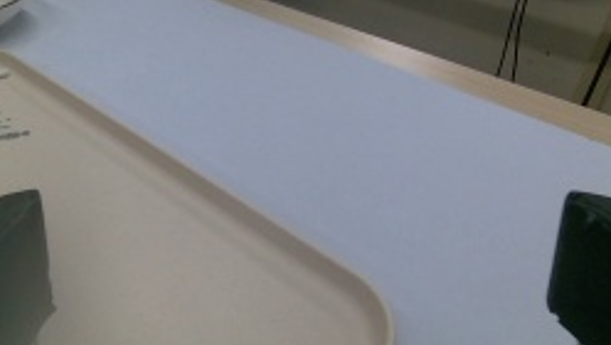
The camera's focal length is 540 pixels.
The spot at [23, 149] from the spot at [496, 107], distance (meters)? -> about 0.330 meters
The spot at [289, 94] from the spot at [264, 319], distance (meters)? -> about 0.213 meters
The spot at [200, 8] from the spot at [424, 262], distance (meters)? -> about 0.379 meters
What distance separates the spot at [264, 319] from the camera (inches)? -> about 8.7 inches
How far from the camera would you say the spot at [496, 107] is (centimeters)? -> about 41.6 centimeters
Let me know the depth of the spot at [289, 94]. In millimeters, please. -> about 397 millimeters
